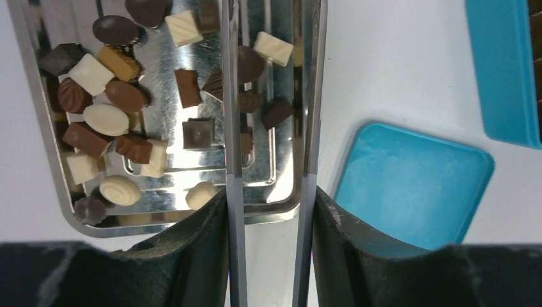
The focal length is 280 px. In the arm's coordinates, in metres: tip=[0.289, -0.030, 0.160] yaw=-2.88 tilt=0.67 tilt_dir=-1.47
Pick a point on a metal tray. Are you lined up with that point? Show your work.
Metal tray: at (51, 22)
Spot straight below the gripper: (255, 141)
Gap right in the picture ≈ -0.177 m
Gap up in the picture ≈ 0.113 m
Picture right, in the arm's axes = (cos(yaw), sin(yaw)) = (cos(-2.88), sin(-2.88)) = (-0.966, -0.259)
Picture up, in the arm's axes = (-sin(yaw), cos(yaw)) = (0.259, -0.966)
Move = gap right × picture right + gap up × picture up = -0.177 × (-0.966, -0.259) + 0.113 × (0.259, -0.966) = (0.200, -0.063) m
Target = tip + move = (0.289, -0.030) + (0.200, -0.063) = (0.489, -0.093) m
Distance to move = √(0.200² + (-0.063)²) = 0.210 m
Lined up (within 0.02 m)? 0.210 ≥ 0.02, so no
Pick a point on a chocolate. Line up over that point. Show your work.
Chocolate: at (74, 97)
Spot straight below the gripper: (255, 141)
Gap right in the picture ≈ -0.162 m
Gap up in the picture ≈ 0.048 m
Picture right, in the arm's axes = (cos(yaw), sin(yaw)) = (cos(-2.88), sin(-2.88)) = (-0.966, -0.259)
Picture up, in the arm's axes = (-sin(yaw), cos(yaw)) = (0.259, -0.966)
Move = gap right × picture right + gap up × picture up = -0.162 × (-0.966, -0.259) + 0.048 × (0.259, -0.966) = (0.169, -0.004) m
Target = tip + move = (0.289, -0.030) + (0.169, -0.004) = (0.458, -0.034) m
Distance to move = √(0.169² + (-0.004)²) = 0.169 m
Lined up to begin with (within 0.02 m)? 0.169 ≥ 0.02, so no
